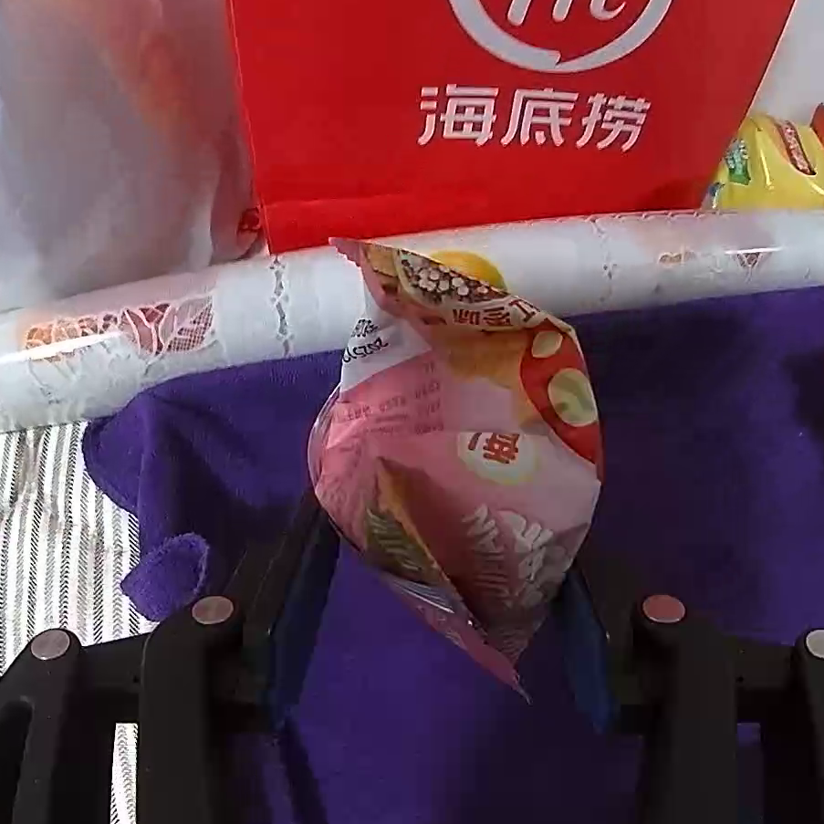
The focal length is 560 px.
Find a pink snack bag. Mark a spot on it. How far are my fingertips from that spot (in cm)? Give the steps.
Where the fingertips would meet: at (435, 506), depth ≈ 13.1 cm
Pink snack bag: at (457, 436), depth ≈ 8.3 cm
Ahead = object depth - fingertip depth = 8.3 - 13.1 = -4.8 cm
Right of the fingertips ≈ 0.3 cm
Down from the fingertips ≈ -2.3 cm
Straight-line distance = √(ahead² + right² + down²) = √((-4.8)² + 0.3² + (-2.3)²) = 5.3 cm
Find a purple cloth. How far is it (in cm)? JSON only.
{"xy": [417, 787], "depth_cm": 14.1}
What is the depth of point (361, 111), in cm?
19.1
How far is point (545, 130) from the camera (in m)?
0.210
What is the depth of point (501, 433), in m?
0.084
